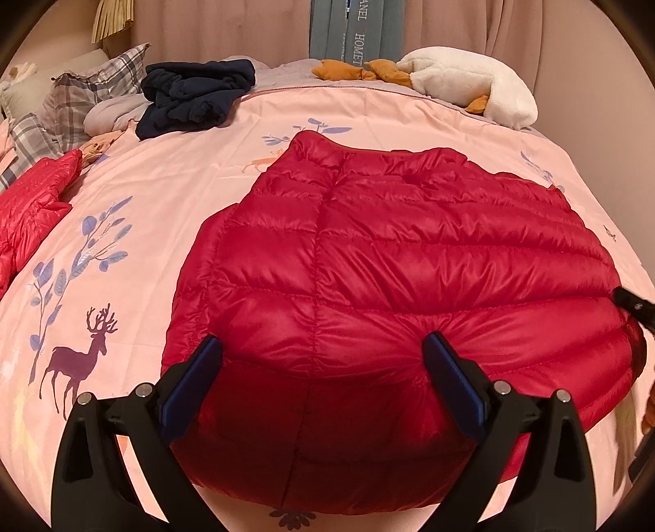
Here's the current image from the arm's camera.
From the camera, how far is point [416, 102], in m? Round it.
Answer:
0.48 meters, roughly.
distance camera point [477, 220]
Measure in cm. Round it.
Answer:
Roughly 12 centimeters from the viewpoint.
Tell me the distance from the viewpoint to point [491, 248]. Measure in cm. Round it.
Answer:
Maybe 11 centimeters.
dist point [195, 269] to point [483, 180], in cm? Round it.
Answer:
Around 21 centimeters.
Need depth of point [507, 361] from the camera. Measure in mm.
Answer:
Around 87 millimeters.
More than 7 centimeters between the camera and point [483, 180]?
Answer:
yes
